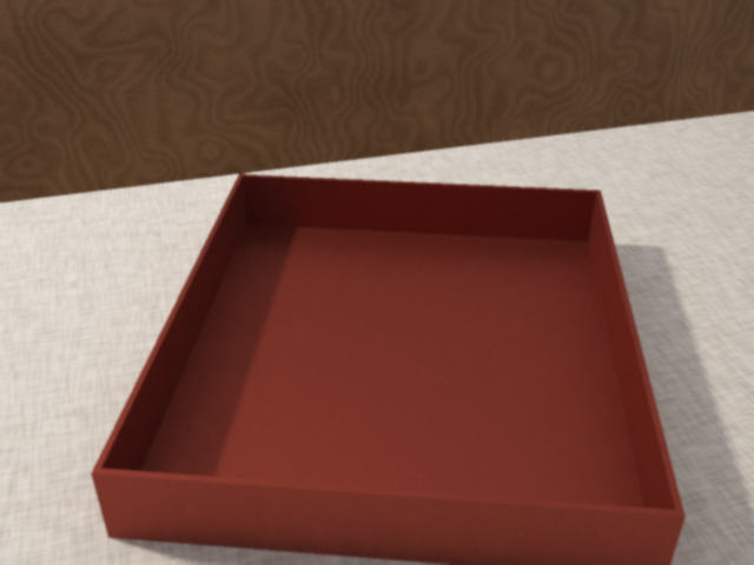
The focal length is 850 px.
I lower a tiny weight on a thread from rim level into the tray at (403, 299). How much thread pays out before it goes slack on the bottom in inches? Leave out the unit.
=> 1.2
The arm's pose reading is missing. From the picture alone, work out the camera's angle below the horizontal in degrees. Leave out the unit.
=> 34
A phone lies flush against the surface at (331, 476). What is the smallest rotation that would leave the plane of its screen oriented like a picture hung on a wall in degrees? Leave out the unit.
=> 90
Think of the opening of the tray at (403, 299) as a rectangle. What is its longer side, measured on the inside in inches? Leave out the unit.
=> 8.7
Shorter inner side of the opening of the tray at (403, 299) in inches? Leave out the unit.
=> 7.7
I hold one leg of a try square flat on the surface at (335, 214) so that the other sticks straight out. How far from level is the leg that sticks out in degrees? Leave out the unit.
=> 0
